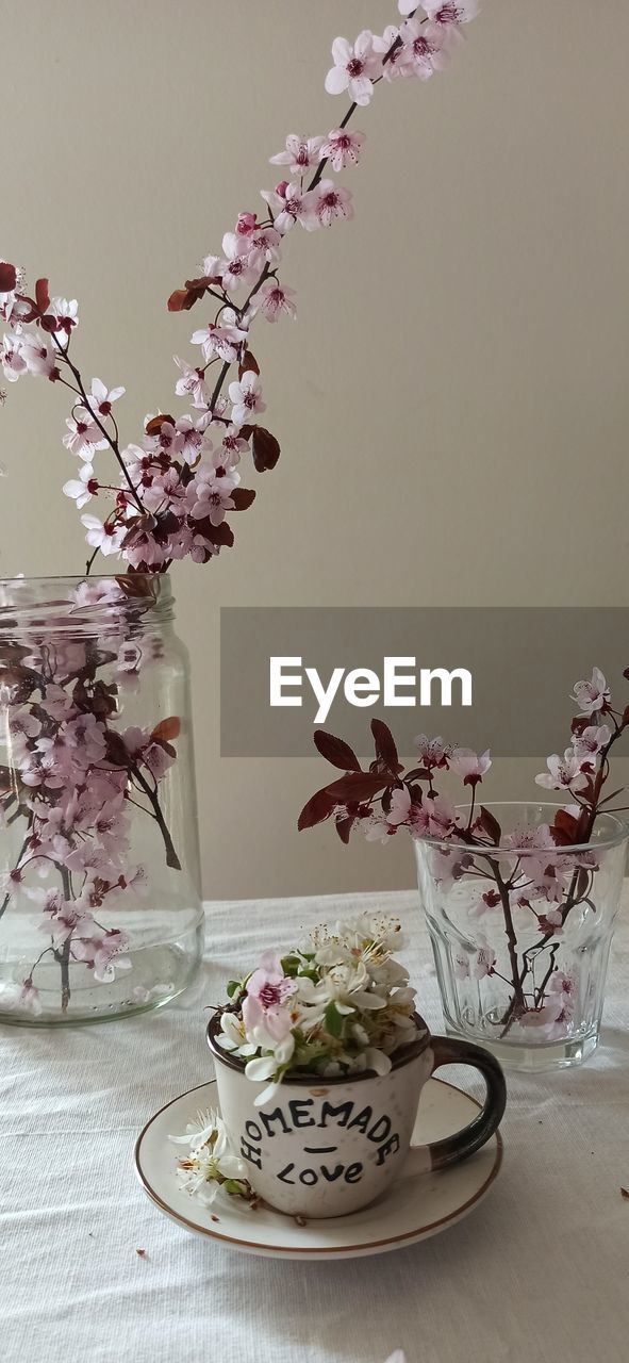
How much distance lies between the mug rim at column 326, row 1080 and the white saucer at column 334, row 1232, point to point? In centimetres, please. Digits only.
5.4

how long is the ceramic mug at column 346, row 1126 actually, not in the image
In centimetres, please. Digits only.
9.3

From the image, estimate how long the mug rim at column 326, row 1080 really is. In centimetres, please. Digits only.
7.2

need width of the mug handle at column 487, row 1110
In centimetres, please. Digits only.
2.8

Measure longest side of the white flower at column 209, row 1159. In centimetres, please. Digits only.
2.9

